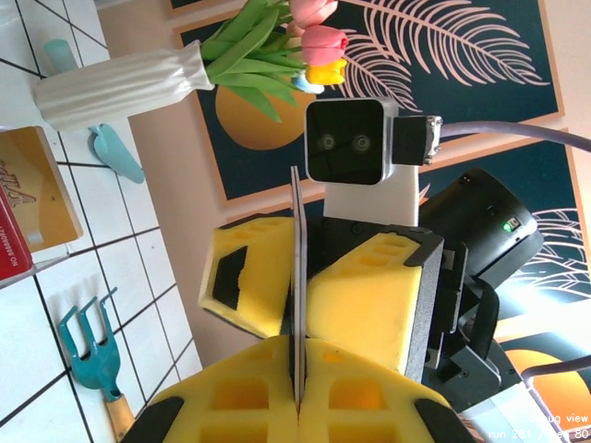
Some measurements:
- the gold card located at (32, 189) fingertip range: 255 mm
